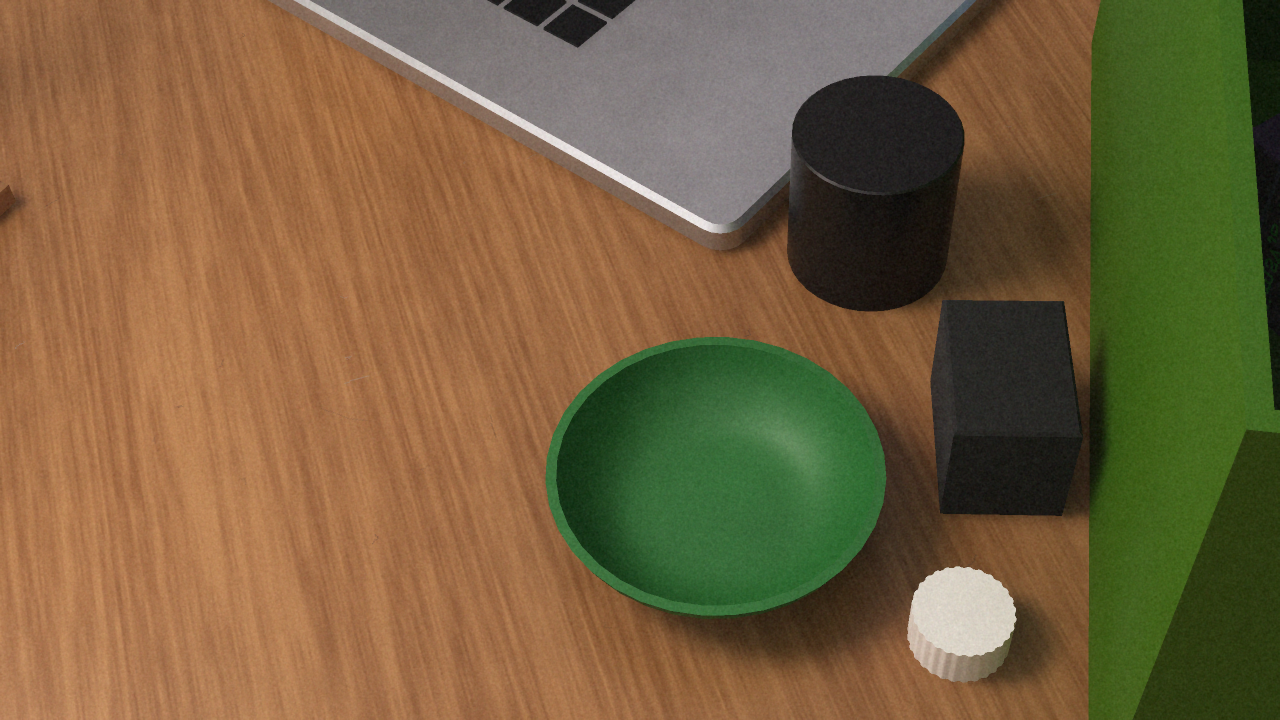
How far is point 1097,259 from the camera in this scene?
0.539 metres

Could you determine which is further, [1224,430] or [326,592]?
[326,592]

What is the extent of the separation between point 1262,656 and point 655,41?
33.0 cm

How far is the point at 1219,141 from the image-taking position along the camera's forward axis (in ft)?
1.173

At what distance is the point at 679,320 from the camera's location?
21.54 inches

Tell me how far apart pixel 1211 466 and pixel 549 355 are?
0.823 feet

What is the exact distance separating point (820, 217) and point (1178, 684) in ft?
0.644

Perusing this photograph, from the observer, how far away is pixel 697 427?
0.514 m

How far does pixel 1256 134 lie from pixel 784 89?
160 millimetres

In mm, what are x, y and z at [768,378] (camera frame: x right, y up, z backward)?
(38, -5, -510)

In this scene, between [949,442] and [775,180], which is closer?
[949,442]

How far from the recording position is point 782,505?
497 mm

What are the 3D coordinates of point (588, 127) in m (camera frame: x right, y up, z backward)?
(-0.017, 0.078, -0.586)

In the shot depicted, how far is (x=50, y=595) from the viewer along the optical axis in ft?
1.614

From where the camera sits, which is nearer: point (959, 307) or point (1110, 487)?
point (1110, 487)

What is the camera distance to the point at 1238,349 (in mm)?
318

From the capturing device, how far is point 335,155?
1.967 feet
